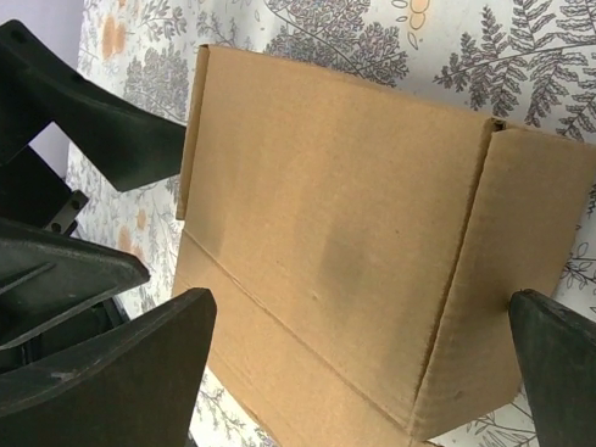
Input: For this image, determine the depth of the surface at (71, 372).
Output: Maybe 9.1 cm.
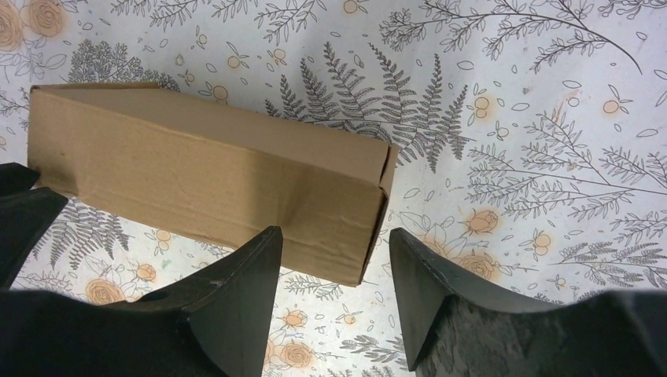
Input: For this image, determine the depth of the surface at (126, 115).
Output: Maybe 15.8 cm.
